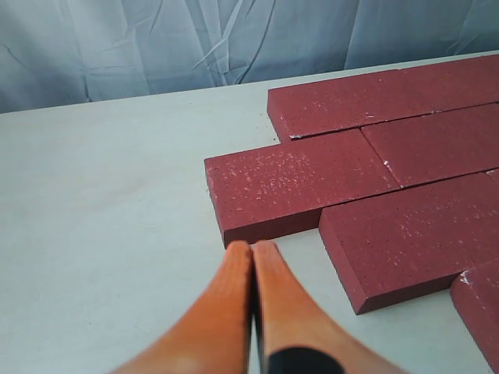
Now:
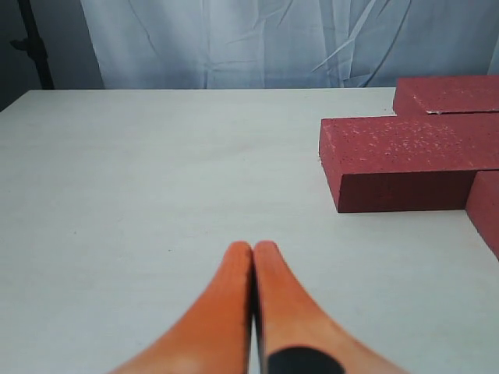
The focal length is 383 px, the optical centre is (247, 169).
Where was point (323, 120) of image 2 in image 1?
[205, 160]
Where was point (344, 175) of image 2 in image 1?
[225, 231]
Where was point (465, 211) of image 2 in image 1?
[318, 230]
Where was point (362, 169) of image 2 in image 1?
[239, 221]
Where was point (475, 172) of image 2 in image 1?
[322, 209]
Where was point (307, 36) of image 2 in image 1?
[182, 39]
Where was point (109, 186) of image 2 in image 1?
[15, 259]
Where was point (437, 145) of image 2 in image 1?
[296, 181]
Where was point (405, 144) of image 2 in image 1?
[271, 184]
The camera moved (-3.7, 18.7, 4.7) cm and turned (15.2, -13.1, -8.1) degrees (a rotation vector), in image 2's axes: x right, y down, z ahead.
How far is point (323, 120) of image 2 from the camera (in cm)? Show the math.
In image 1: (205, 160)
Lens distortion: small
Without the rotation = (205, 160) rotated by (-15.2, 13.1, 8.1) degrees = (288, 264)
Disparity in y = 264 - 120 = 144 px
Pixels from centre = 264 - 169 = 95 px
Depth = (focal length * move down - pixels from centre * move ahead) / disparity = (383 * 18.7 - 95 * 4.7) / 144 = (7162.1 - 446.5) / 144 = 6715.6 / 144 = 46.6 cm
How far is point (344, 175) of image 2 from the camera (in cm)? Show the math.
In image 1: (225, 231)
Lens distortion: small
Without the rotation = (225, 231) rotated by (-15.2, 13.1, 8.1) degrees = (298, 346)
Disparity in y = 346 - 175 = 171 px
Pixels from centre = 346 - 169 = 177 px
Depth = (focal length * move down - pixels from centre * move ahead) / disparity = (383 * 18.7 - 177 * 4.7) / 171 = (7162.1 - 831.9) / 171 = 6330.2 / 171 = 37.0 cm
